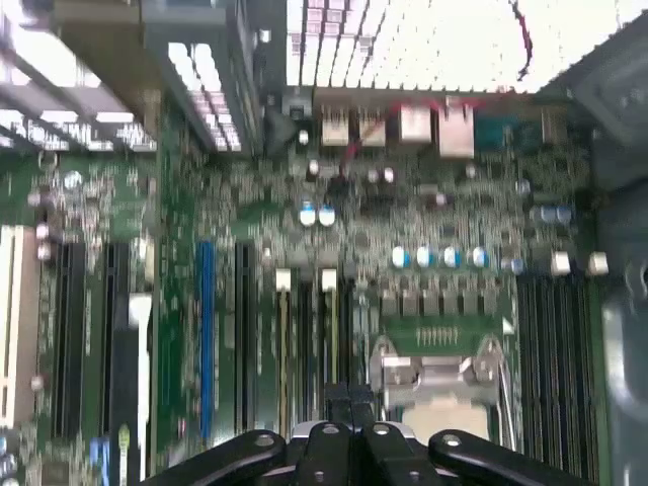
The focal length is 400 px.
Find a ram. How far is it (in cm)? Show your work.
Location: (18, 263)
Edge pixels: (19, 227), (19, 422)
Size in pixels = 422 - 227 = 195 px
True size ~ 8.6 cm
Depth = focal length * true size / size in pixels = 400 * 8.6 / 195 = 17.6 cm
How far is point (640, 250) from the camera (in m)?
0.191
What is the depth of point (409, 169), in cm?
21.0
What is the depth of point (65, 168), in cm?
19.5
